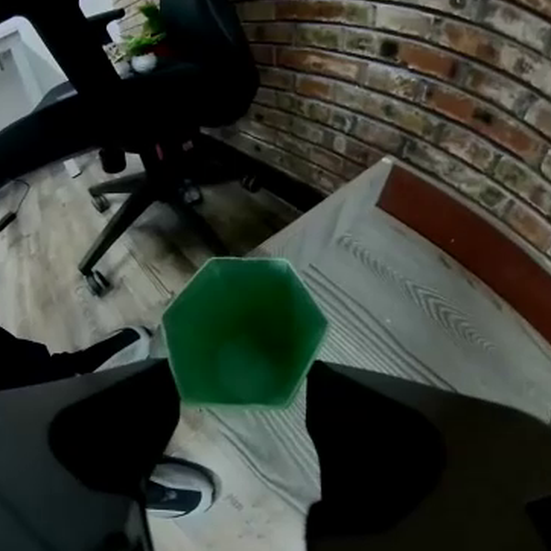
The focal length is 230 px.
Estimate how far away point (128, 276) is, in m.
0.629
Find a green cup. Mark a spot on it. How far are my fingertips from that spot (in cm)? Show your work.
Where the fingertips would meet: at (231, 358), depth ≈ 10.7 cm
Green cup: at (245, 328), depth ≈ 10.8 cm
Forward = object depth − fingertip depth = 10.8 − 10.7 = 0.1 cm
Right of the fingertips ≈ 0.7 cm
Down from the fingertips ≈ -1.5 cm
Distance = √(forward² + right² + down²) = √(0.1² + 0.7² + (-1.5)²) = 1.7 cm
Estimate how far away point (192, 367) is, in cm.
9.4
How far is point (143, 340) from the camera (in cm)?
47.0
